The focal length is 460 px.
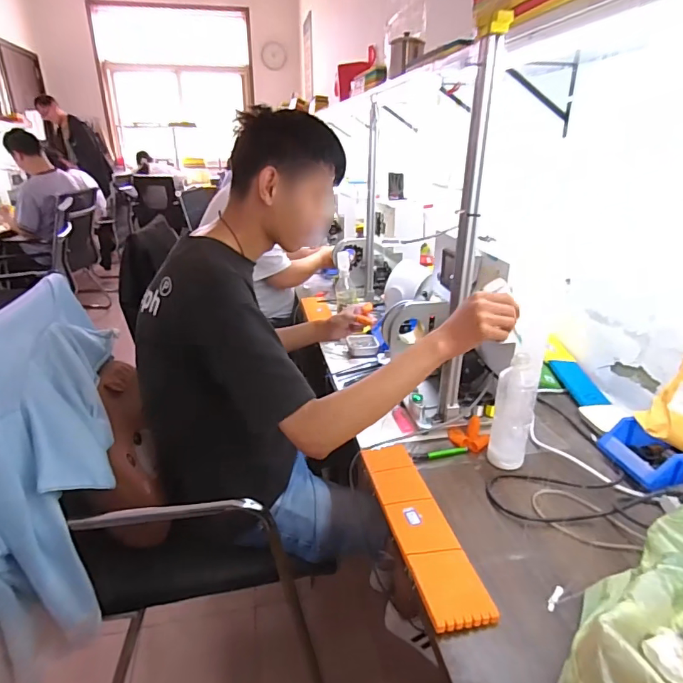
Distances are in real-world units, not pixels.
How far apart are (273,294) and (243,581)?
39.01 inches

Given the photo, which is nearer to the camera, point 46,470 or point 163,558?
point 46,470

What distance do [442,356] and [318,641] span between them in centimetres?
96.9

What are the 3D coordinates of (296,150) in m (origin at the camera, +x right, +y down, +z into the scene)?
(-0.082, -0.343, 0.824)

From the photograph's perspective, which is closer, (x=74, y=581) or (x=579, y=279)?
(x=74, y=581)

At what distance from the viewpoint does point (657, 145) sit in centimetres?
90.4

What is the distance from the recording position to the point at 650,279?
3.033 feet

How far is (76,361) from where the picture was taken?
2.990ft

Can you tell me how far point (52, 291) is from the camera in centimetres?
96.7

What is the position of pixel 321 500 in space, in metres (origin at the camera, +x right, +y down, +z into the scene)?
(-0.040, 0.315, 0.908)

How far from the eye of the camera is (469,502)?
2.430 ft

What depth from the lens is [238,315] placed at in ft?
2.437

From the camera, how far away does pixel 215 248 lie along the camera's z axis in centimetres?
77.7

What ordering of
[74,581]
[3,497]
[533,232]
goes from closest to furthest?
[3,497], [74,581], [533,232]

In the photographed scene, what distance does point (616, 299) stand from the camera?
1.002 m

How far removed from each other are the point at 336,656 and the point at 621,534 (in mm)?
831

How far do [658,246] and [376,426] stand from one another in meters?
0.674

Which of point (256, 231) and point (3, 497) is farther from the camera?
point (256, 231)

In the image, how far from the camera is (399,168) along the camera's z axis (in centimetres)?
204.1

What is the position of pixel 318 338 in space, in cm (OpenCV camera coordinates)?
(-6.0, -0.9, 116.7)

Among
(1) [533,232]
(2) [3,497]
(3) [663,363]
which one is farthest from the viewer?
(1) [533,232]

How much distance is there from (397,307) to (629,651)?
0.725 meters

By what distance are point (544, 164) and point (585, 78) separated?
0.207 meters
